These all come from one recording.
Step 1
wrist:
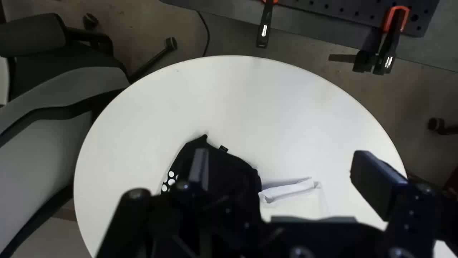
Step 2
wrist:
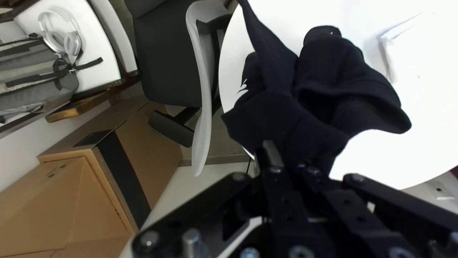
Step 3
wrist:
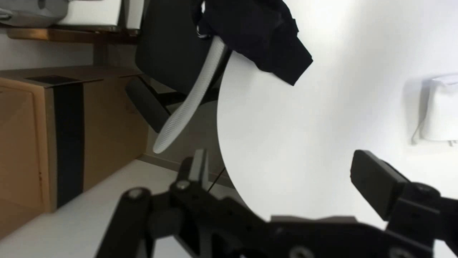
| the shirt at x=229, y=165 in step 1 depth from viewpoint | 25.9 in |
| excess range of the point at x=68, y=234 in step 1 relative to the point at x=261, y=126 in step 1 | 34.9 in |
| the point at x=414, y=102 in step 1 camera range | 49.5 in |
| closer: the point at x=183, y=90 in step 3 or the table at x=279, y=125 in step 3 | the table at x=279, y=125 in step 3 |
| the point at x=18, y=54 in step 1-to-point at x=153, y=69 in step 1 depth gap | 23.8 in |
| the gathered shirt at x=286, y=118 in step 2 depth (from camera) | 6.8 in |
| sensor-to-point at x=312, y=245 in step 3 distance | 3.1 in |
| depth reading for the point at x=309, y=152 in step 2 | 6.4 in |
